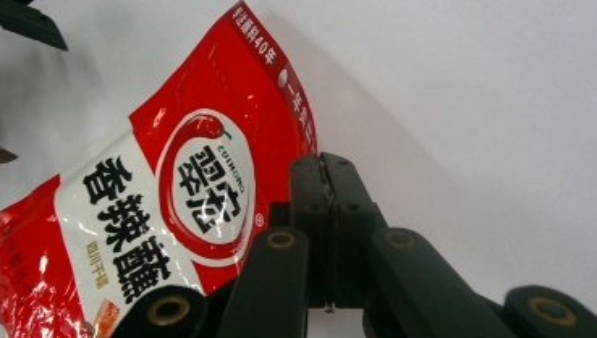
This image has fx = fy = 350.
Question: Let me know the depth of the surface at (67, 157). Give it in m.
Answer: 0.227 metres

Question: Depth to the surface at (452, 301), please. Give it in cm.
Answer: 5.7 centimetres

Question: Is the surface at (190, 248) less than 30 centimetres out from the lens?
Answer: yes

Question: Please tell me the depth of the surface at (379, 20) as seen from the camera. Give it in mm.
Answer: 181 millimetres

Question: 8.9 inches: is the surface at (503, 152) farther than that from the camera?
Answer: no

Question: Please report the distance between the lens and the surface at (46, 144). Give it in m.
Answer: 0.237 metres

